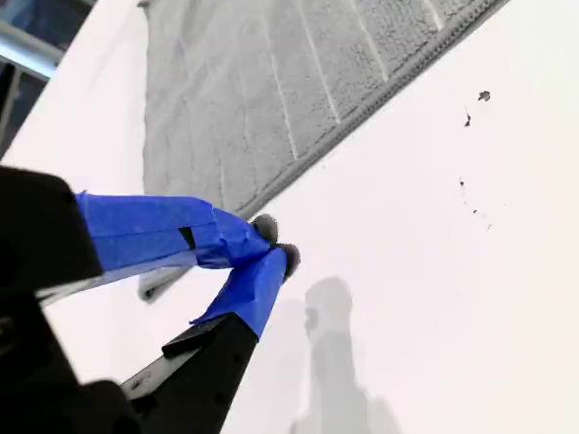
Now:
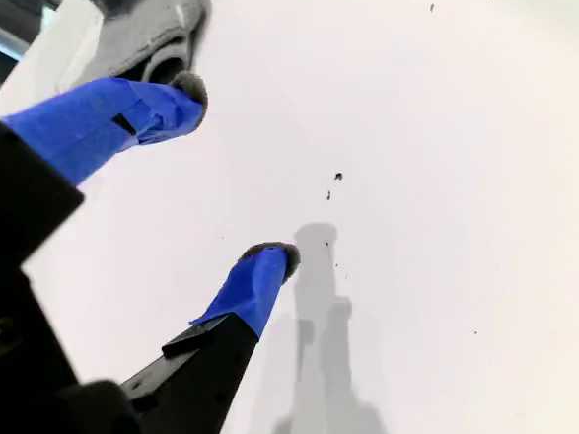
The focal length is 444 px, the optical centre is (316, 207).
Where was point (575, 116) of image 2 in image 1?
out of view
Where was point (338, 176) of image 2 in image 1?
[482, 91]
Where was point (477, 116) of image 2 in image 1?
out of view
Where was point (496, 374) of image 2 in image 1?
out of view
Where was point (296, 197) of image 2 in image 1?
[419, 119]
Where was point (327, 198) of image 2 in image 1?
[465, 121]
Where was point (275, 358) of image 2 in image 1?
[387, 313]
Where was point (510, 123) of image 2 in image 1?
out of view
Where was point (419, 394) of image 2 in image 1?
out of view
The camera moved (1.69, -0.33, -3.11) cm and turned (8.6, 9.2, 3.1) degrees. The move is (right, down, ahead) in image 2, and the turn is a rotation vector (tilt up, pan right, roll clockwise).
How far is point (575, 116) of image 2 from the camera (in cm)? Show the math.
Same point in image 1: out of view, so can't triangulate
Estimated depth ≈ 12.6 cm
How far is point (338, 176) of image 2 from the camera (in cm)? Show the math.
Same point in image 1: (482, 91)
Lens distortion: small
Corrected for the turn = (482, 91) rotated by (-8.6, -9.2, -3.1) degrees = (397, 157)
Shift in x = 397 − 338 = 59 px
Pixels from centre = 397 − 316 = 81 px
Depth = (focal length × move right − pixels from centre × move ahead) / shift = (444 × 1.69 − 81 × (-3.11)) / 59 = (750.36 − (-251.91)) / 59 = 1002.27 / 59 = 17.0 cm
